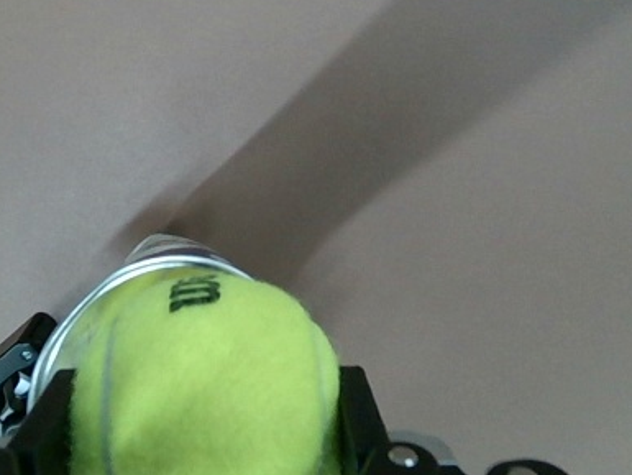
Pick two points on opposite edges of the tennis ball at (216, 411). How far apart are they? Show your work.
Real size: about 5.5 cm
Opposite edges: (71, 411), (335, 411)
Apparent size = 335 - 71 = 264 px
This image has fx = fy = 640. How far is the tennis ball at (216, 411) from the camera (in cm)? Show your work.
Distance from the camera = focal length * real size / apparent size = 640 * 5.5 / 264 = 13.3 cm
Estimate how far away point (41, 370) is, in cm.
20.2
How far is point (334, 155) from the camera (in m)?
0.347
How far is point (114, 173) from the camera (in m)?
0.382
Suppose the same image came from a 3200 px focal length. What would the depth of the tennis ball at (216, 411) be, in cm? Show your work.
Distance from the camera = focal length * real size / apparent size = 3200 * 5.5 / 264 = 66.7 cm
